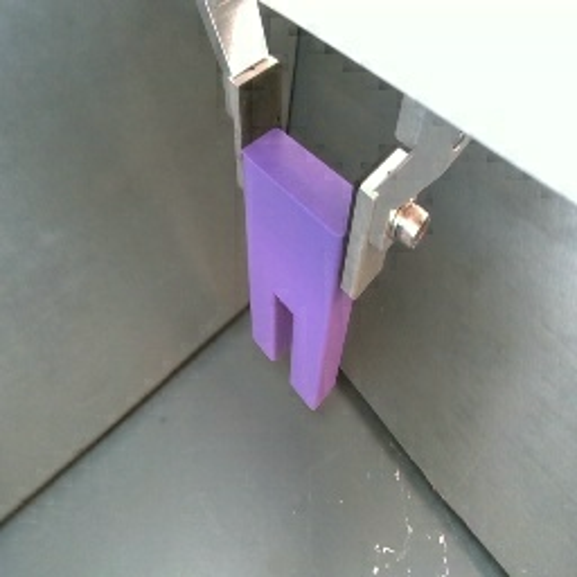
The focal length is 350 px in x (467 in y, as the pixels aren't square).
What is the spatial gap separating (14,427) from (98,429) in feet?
0.143

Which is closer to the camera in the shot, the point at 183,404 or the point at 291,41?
the point at 183,404

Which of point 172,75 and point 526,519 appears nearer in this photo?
point 526,519

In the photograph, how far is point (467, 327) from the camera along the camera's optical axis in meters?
0.198

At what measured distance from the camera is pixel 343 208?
13.2cm

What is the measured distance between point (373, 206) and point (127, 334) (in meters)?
0.181

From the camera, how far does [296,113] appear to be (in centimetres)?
27.5

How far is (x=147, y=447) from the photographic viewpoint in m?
0.227

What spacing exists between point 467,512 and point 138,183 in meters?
0.244

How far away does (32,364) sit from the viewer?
0.670ft

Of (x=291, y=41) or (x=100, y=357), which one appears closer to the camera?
(x=100, y=357)

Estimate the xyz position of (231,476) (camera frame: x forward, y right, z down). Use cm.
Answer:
(21.8, -3.1, 8.6)

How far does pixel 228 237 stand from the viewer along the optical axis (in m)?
0.259

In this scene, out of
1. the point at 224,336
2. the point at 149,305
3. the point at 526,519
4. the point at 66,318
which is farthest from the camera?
the point at 224,336

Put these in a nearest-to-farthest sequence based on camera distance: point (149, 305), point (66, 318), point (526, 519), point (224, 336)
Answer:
point (526, 519) < point (66, 318) < point (149, 305) < point (224, 336)

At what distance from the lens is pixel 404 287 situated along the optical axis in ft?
0.720

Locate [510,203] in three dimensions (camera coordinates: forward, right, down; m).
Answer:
(0.190, 0.125, -0.036)

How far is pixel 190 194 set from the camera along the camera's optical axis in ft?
0.799

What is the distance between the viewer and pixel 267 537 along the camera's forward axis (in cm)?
20.1

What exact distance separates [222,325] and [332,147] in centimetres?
12.6

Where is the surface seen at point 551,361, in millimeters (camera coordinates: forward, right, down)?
(176, 136, 27)

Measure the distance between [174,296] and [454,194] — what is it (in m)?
0.184

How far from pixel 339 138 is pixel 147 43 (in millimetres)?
136
